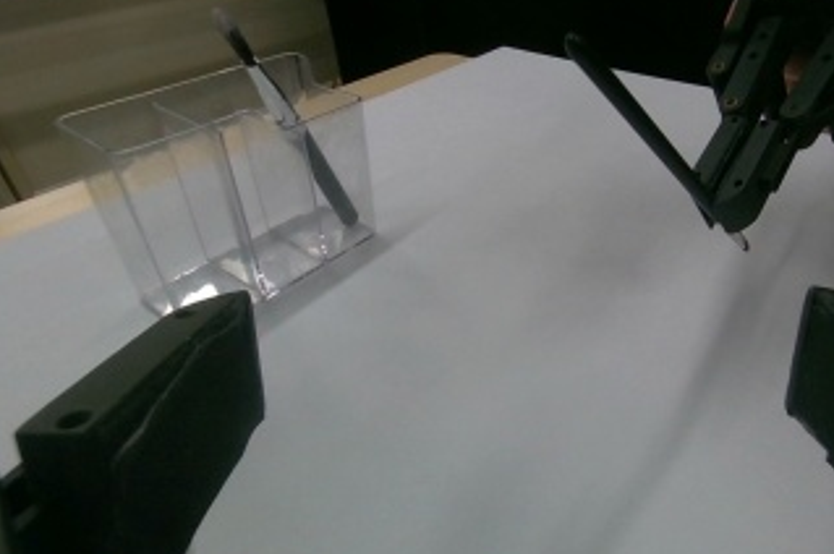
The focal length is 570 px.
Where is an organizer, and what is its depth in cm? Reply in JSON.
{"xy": [213, 176], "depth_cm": 24.8}
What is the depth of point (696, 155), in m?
0.43
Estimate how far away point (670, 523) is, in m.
0.20
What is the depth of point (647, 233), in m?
0.35
